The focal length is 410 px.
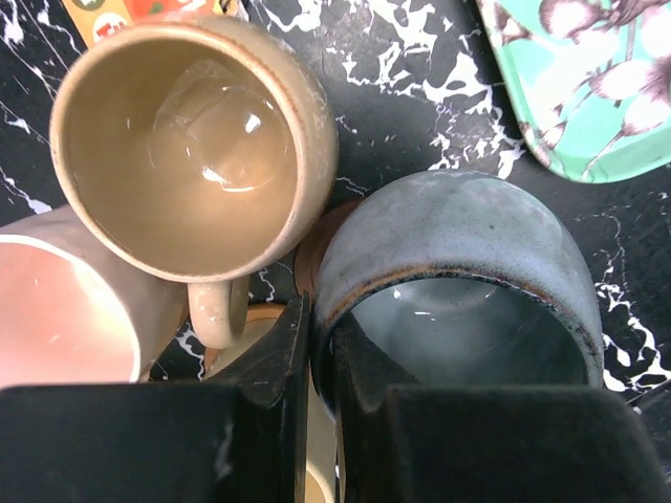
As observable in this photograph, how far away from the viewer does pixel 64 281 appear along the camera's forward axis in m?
0.208

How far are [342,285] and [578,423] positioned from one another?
0.279 feet

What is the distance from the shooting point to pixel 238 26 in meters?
0.133

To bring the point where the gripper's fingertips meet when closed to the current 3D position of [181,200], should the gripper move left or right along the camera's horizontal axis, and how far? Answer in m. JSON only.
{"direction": "left", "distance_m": 0.069}

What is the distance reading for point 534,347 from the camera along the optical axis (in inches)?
5.68

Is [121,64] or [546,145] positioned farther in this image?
[546,145]

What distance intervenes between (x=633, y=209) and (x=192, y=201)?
0.787 ft

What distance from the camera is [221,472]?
0.107ft

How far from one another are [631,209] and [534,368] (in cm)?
14.6

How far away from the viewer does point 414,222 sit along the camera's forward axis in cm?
11.3

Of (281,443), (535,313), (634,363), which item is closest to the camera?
(281,443)

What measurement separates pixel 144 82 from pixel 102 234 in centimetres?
6.0

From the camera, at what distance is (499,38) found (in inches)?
7.23

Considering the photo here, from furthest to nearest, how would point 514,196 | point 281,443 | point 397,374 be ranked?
point 514,196 > point 397,374 > point 281,443

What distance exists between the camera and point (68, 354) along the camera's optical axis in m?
0.199

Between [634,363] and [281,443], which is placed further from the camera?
[634,363]

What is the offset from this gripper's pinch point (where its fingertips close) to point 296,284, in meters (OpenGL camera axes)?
(-0.017, 0.001, -0.098)

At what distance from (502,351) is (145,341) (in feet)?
0.460

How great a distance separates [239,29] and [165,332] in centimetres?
12.9

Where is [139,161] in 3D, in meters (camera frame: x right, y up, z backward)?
(-0.081, 0.040, -0.177)

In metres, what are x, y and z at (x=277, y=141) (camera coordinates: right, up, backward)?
(-0.026, 0.058, -0.213)

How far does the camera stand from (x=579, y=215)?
0.230m

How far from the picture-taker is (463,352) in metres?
0.163

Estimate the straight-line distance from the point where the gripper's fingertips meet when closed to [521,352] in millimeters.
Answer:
75

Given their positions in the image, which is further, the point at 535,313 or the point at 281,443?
the point at 535,313

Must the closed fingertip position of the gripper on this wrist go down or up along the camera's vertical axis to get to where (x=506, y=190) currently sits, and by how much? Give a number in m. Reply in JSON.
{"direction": "up", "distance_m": 0.038}

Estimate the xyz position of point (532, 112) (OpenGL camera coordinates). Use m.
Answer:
(0.104, 0.072, -0.207)
